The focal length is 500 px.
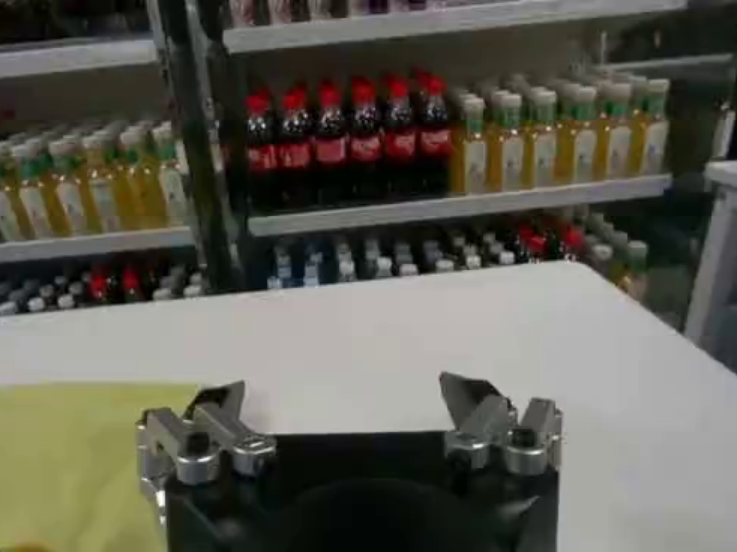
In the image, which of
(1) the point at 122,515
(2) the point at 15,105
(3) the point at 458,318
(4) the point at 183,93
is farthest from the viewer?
(2) the point at 15,105

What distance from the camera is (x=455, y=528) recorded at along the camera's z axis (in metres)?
0.112

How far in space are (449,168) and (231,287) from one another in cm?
51.5

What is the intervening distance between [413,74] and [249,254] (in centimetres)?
60.2

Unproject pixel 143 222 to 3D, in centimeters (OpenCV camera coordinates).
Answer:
(-47.6, -11.3, 102.1)

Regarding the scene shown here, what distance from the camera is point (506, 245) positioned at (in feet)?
3.960

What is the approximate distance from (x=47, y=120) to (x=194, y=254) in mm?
502

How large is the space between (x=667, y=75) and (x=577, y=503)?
1.078 metres

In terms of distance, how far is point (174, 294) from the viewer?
3.625ft

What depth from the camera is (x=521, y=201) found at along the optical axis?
41.47 inches

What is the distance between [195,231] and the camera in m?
0.939

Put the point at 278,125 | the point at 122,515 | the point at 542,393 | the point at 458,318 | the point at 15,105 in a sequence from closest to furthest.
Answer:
the point at 122,515
the point at 542,393
the point at 458,318
the point at 278,125
the point at 15,105

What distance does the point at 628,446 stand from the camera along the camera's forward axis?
0.315 metres

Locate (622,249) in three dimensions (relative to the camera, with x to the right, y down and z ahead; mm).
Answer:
(570, -59, 1160)

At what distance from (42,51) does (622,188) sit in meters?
1.162

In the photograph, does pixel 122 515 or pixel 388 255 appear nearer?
pixel 122 515

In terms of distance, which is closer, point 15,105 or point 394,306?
point 394,306

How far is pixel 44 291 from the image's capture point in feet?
3.649

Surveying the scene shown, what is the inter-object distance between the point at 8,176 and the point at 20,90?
330 millimetres

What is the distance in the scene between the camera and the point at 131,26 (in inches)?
36.80

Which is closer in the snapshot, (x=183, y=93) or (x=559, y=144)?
(x=183, y=93)

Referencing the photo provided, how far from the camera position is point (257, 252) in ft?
3.527

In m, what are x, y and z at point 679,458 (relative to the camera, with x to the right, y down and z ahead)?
(0.184, 0.108, 0.305)
